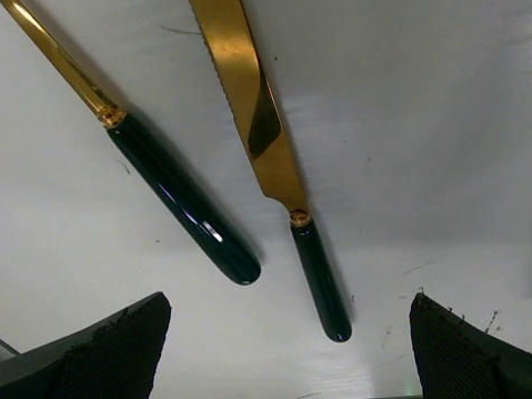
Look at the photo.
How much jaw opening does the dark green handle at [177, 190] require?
1.3 cm
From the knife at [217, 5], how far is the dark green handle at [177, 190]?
6.2 cm
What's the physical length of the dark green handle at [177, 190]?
7.9 cm
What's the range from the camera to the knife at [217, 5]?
11.2 cm
